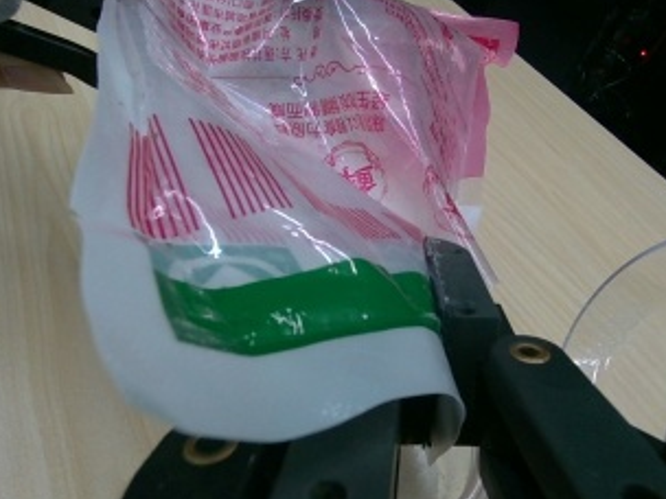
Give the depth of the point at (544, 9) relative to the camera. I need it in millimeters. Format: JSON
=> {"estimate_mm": 1416}
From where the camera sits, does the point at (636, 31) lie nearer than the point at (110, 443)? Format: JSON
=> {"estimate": false}
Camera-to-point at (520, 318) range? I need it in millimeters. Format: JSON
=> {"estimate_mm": 298}
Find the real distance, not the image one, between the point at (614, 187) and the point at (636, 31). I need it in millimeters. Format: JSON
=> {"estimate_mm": 1761}
